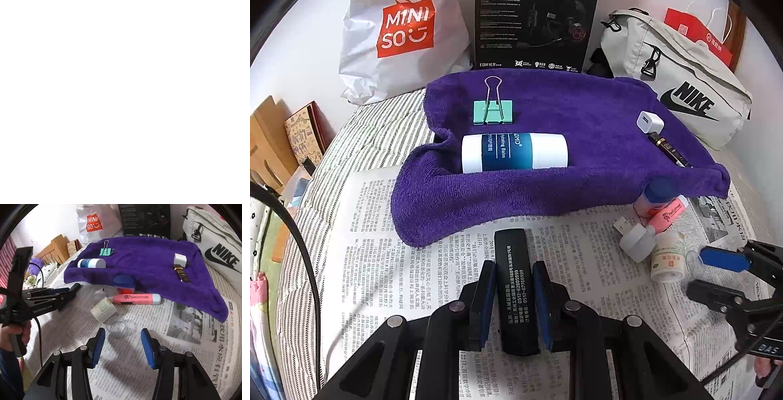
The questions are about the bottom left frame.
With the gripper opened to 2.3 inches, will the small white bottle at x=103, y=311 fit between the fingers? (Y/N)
Y
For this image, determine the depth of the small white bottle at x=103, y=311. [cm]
13 centimetres
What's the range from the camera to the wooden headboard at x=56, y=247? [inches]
23 inches
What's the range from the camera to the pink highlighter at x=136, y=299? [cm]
14 centimetres
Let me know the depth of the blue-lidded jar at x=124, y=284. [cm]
14 centimetres
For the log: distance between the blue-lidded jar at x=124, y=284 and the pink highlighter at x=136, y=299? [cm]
3 centimetres
